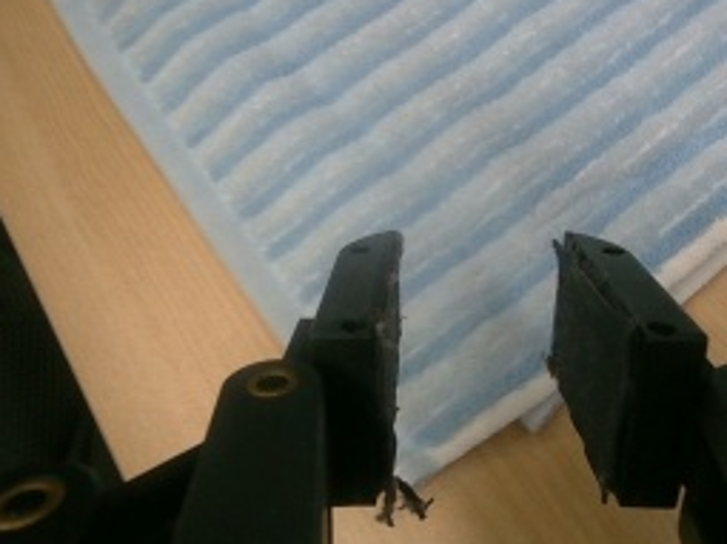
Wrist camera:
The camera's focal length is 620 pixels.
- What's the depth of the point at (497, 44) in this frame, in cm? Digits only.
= 21.0
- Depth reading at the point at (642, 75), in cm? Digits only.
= 19.4
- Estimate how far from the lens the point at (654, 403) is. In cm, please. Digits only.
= 7.2
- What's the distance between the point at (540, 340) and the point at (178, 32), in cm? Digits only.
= 17.7
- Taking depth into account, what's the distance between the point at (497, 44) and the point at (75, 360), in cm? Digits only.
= 17.1
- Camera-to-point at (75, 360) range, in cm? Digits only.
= 19.6
